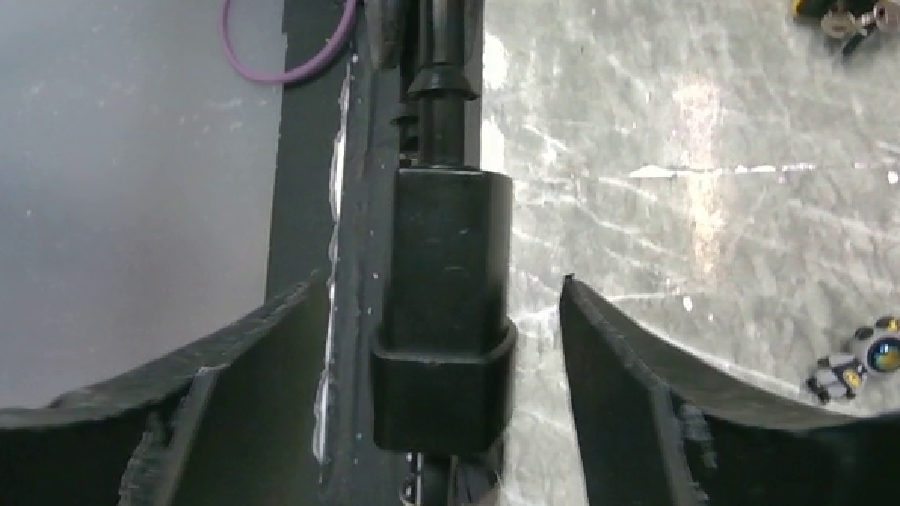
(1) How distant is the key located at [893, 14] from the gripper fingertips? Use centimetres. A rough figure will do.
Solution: 36 cm
